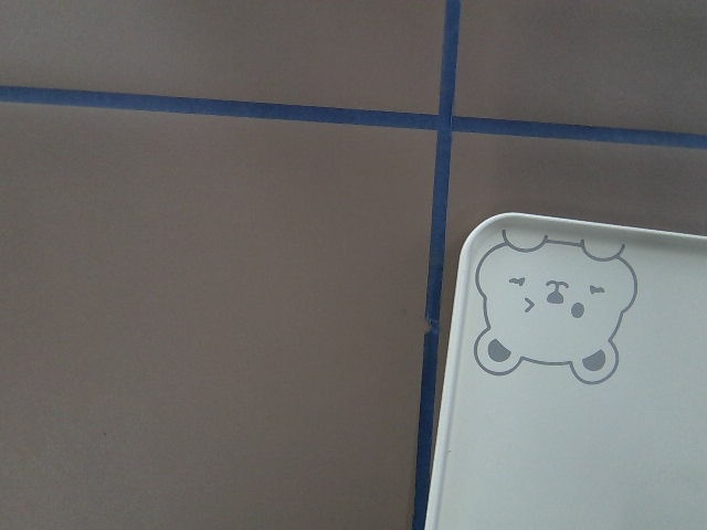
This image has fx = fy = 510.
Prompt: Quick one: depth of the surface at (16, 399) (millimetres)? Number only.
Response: 337

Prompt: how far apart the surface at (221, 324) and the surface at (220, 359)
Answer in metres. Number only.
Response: 0.024

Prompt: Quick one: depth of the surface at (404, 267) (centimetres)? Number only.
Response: 34.7

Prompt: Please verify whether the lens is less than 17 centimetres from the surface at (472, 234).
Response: no

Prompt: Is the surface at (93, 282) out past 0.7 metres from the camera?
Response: no

